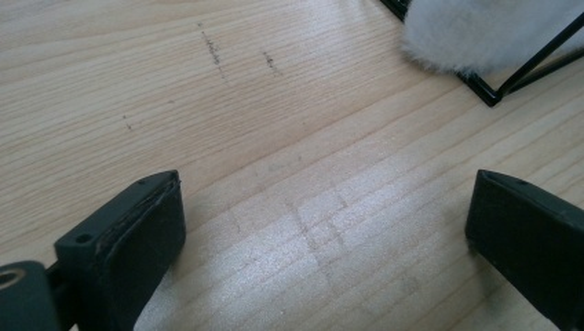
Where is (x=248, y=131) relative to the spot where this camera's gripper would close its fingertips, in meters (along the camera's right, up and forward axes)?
(-0.027, 0.019, 0.001)

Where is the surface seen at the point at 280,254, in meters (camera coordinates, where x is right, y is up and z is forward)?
(-0.003, -0.028, 0.093)

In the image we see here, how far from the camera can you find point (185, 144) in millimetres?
112

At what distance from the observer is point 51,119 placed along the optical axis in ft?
0.387

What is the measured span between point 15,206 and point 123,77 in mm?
62

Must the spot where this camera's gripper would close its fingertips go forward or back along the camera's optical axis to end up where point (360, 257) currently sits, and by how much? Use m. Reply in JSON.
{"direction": "back", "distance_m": 0.020}

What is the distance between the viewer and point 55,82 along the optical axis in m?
0.126

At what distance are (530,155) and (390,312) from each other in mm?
77

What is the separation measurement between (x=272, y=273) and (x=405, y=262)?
0.134 feet

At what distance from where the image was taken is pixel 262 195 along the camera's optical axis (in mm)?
102

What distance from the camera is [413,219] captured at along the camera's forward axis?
97 millimetres

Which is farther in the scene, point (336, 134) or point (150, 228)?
point (336, 134)

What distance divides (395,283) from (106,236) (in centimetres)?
7.7

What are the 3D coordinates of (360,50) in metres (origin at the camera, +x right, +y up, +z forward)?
(0.031, 0.051, 0.132)

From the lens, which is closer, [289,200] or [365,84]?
[289,200]

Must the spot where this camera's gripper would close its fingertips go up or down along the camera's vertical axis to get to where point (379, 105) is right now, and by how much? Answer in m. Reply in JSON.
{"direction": "up", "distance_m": 0.030}

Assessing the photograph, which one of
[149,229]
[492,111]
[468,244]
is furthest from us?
[492,111]

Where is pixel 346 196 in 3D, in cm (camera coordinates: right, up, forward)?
(1.9, -1.1, 10.1)

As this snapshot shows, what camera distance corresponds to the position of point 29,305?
0.046m

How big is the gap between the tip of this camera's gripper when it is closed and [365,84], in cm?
4.6

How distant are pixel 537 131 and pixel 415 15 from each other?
6.5cm

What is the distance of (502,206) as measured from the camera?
0.073 meters

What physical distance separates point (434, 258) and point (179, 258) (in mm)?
79

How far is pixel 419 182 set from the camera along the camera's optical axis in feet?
0.338

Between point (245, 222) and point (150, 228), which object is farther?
point (245, 222)

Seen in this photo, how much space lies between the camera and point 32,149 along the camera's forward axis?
0.367ft

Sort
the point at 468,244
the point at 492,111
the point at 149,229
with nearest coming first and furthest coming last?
1. the point at 149,229
2. the point at 468,244
3. the point at 492,111
